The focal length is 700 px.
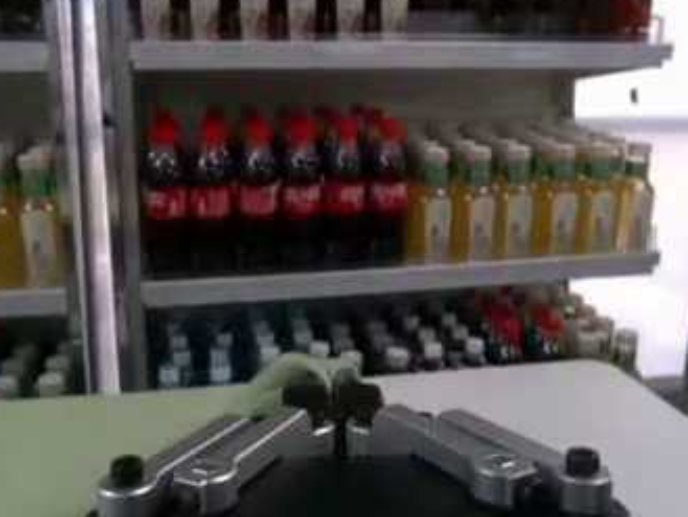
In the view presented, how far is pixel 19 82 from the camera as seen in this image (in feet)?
4.161

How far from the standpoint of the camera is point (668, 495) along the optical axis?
0.438m

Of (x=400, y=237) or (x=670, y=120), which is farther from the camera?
(x=670, y=120)

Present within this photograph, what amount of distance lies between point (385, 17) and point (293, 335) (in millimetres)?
548

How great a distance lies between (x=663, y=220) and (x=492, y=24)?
1.010 meters

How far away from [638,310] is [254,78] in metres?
1.257

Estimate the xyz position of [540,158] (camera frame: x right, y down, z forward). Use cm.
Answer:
(32.9, -16.9, 117.8)

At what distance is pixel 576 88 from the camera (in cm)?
151.0

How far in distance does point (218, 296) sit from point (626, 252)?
2.340 ft

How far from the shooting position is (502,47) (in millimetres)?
1102

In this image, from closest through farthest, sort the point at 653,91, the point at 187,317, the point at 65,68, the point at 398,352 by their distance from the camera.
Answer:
the point at 65,68
the point at 398,352
the point at 187,317
the point at 653,91

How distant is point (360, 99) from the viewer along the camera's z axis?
1.421 m

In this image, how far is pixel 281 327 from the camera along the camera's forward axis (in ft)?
4.210

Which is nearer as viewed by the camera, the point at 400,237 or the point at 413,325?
the point at 400,237

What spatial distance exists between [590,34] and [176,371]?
0.893 metres

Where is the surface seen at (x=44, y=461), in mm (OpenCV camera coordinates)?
(-199, 134, 452)

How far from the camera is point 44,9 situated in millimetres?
922

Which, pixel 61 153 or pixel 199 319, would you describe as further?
pixel 199 319

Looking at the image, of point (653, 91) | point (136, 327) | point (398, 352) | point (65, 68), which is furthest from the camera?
point (653, 91)

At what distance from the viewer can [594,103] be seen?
5.133ft

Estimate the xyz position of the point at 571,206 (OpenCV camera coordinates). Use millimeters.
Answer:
(384, -89, 1188)

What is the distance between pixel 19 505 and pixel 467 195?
2.866ft

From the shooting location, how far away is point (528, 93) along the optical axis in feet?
4.967
